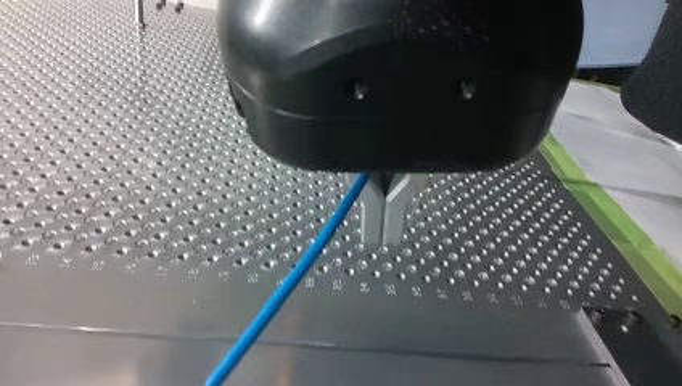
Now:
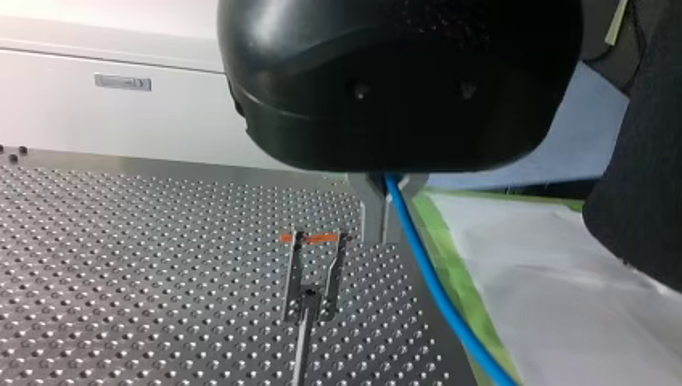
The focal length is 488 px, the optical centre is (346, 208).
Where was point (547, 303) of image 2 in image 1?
[593, 136]
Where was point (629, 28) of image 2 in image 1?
out of view
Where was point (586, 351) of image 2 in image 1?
[620, 160]
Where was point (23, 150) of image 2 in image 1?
[181, 6]
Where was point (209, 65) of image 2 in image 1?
out of view
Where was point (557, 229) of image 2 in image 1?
[600, 100]
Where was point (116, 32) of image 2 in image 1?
out of view
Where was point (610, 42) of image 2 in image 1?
out of view
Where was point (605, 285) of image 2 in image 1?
[636, 136]
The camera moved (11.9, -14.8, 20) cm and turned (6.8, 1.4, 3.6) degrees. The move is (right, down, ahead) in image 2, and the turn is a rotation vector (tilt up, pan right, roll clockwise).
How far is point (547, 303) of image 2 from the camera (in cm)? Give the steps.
Same point in image 1: (593, 136)
Lens distortion: small
With the camera's turn undone = (593, 136) rotated by (-6.8, -1.4, -3.6) degrees = (572, 180)
Shift in y = 180 − 303 = -123 px
Pixels from centre = 180 − 208 = -28 px
Depth = (focal length × move down − pixels from centre × move ahead) / shift = (488 × (-14.8) − (-28) × 20) / (-123) = (-7222.4 − (-560)) / (-123) = -6662.4 / (-123) = 54.2 cm
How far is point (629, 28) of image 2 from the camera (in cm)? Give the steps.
Same point in image 1: out of view, so can't triangulate
Depth ≈ 102.5 cm
